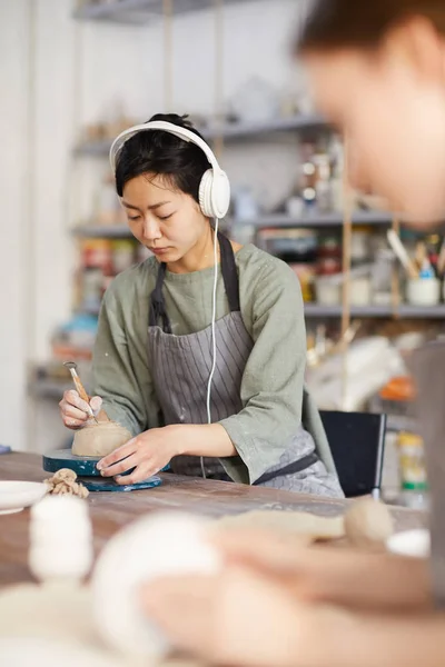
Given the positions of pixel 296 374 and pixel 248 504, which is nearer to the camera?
pixel 248 504

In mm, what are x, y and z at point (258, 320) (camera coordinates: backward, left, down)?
(-2201, -79, -28)

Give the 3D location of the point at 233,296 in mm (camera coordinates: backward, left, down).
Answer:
(-2256, -24, -84)

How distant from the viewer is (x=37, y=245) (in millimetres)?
5195

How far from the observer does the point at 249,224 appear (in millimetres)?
4527

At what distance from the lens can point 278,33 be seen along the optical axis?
4742 millimetres

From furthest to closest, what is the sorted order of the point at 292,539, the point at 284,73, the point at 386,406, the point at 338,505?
the point at 284,73
the point at 386,406
the point at 338,505
the point at 292,539

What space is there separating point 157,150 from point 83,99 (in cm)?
323

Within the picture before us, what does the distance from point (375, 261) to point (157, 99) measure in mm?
1729

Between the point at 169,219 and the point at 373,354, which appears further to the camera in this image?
the point at 373,354

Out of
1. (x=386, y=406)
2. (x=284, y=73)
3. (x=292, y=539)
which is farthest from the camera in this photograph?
(x=284, y=73)

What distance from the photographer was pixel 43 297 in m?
5.22

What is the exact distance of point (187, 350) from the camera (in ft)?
7.36

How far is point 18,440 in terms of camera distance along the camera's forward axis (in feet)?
17.3

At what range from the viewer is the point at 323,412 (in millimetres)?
2484

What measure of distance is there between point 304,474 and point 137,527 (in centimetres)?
140

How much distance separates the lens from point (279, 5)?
4.75 metres

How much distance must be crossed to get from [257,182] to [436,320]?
115 centimetres

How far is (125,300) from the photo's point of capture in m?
2.38

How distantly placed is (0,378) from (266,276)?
319 centimetres

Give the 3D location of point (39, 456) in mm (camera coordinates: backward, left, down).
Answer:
(-2385, 434, 292)

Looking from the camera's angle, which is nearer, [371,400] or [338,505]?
[338,505]

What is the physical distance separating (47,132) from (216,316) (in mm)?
3199
